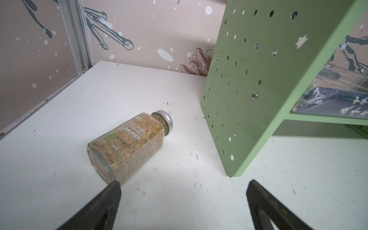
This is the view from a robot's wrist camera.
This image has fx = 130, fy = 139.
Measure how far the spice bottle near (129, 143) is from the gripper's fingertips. The gap is 8.9 cm.
